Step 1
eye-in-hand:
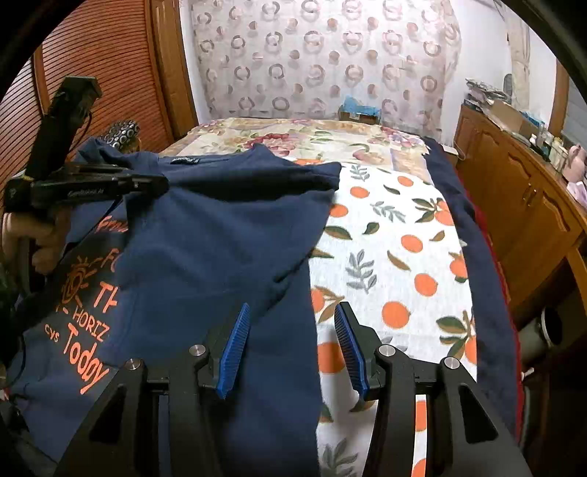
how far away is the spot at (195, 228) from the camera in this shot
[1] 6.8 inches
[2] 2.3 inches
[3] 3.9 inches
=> [1] 6.8 inches
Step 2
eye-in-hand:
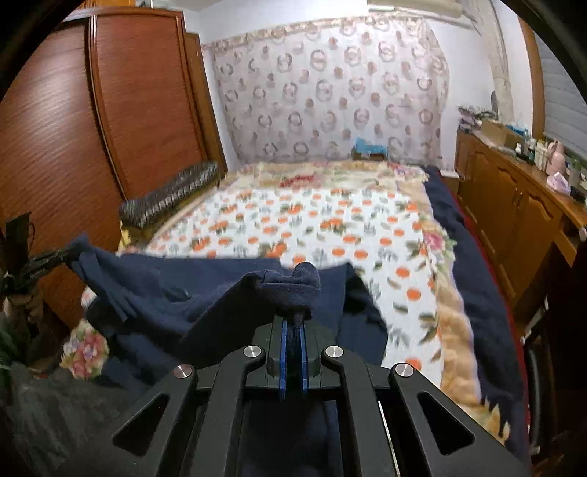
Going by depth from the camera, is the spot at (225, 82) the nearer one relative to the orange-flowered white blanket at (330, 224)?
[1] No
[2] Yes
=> [1] No
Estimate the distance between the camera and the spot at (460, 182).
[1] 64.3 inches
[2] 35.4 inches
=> [1] 64.3 inches
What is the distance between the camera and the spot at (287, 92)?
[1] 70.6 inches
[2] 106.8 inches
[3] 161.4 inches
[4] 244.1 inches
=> [1] 70.6 inches
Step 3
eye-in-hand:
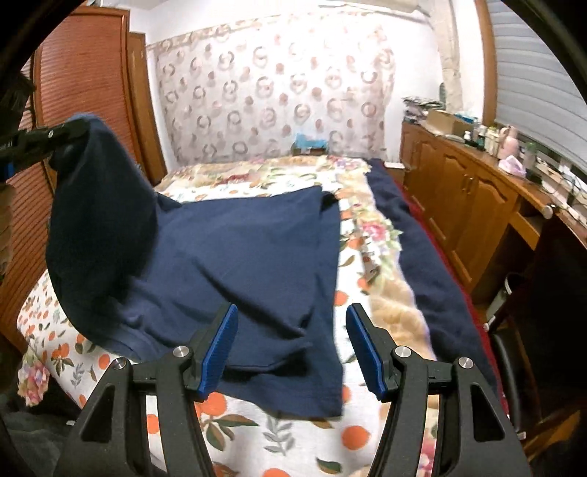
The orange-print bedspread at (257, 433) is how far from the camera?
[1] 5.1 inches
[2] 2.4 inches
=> [1] 5.1 inches
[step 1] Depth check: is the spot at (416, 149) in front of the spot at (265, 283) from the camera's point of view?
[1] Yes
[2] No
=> [2] No
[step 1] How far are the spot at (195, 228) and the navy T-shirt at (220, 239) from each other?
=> 1.0 inches.
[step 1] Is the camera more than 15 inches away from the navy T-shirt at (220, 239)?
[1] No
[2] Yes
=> [1] No
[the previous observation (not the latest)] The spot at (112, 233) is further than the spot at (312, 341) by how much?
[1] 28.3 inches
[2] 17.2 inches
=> [1] 28.3 inches
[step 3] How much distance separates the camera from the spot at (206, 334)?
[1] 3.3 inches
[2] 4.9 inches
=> [1] 3.3 inches
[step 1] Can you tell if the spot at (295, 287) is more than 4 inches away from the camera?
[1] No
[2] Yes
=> [2] Yes
